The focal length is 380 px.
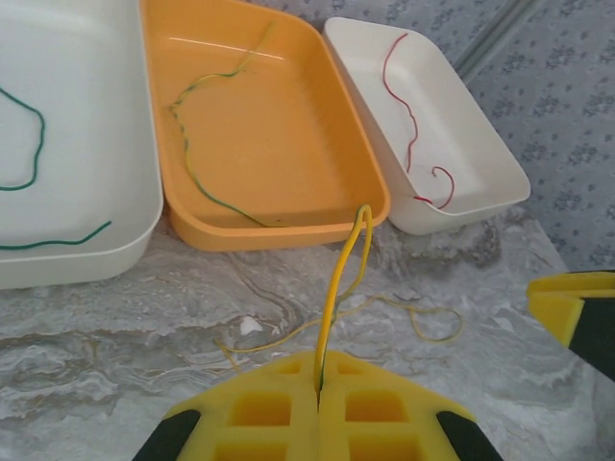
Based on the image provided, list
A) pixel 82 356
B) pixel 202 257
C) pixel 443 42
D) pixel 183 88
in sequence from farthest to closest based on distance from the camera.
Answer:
1. pixel 443 42
2. pixel 183 88
3. pixel 202 257
4. pixel 82 356

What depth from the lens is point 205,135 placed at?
45.2 cm

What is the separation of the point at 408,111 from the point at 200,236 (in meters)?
0.49

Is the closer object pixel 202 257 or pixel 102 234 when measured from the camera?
pixel 102 234

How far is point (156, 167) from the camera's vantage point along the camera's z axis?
321 millimetres

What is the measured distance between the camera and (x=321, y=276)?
0.43 meters

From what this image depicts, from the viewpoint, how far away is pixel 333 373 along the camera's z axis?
7.8cm

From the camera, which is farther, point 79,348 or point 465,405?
point 465,405

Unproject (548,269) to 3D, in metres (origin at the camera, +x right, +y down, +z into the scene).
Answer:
(0.395, 0.064, 0.626)

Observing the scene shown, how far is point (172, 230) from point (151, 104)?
12.3cm

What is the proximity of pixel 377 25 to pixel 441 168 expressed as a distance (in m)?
0.26

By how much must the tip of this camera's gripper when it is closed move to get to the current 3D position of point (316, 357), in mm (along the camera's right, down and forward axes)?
(0, -7, -9)

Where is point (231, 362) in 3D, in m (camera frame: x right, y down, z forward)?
(-0.074, 0.121, 0.345)

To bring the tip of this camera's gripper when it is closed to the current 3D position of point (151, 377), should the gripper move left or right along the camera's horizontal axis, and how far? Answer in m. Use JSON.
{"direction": "left", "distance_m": 0.136}

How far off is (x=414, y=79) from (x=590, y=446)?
0.63 meters

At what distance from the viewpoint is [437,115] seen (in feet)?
2.26

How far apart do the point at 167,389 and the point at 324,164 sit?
12.86 inches

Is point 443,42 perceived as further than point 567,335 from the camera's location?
Yes

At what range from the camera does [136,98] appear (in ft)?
1.37

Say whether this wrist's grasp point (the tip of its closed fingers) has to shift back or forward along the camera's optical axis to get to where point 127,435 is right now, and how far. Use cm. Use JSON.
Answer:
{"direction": "forward", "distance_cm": 19.5}

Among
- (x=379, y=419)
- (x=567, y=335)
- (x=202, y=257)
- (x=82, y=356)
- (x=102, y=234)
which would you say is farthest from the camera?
(x=202, y=257)

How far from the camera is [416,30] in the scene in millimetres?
702

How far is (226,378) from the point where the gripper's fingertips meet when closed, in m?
0.28

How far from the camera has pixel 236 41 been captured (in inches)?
21.04

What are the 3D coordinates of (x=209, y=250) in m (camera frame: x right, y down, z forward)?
(-0.101, 0.019, 0.371)

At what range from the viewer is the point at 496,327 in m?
0.51

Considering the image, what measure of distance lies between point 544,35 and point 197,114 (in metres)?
0.66
